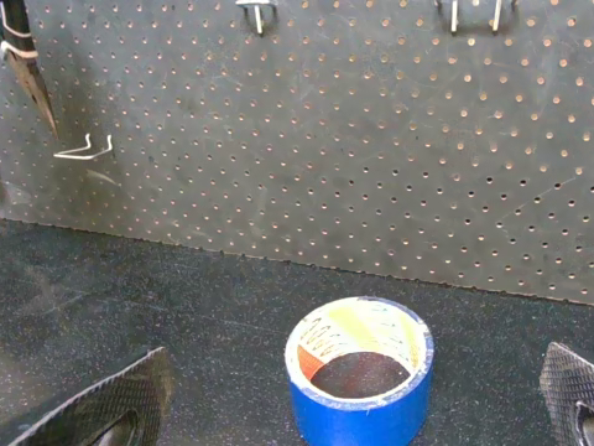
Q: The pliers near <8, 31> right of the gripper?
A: No
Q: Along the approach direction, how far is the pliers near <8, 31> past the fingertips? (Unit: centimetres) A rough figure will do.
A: 27 centimetres
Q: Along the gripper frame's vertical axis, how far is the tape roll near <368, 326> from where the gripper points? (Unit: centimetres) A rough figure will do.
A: Down 12 centimetres
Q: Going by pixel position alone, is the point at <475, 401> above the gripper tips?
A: No
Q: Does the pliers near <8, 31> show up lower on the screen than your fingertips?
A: No
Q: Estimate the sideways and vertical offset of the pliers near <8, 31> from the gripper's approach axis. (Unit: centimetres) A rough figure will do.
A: Left 27 centimetres, then up 6 centimetres
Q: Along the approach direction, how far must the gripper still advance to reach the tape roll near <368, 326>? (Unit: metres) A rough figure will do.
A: 0.15 metres
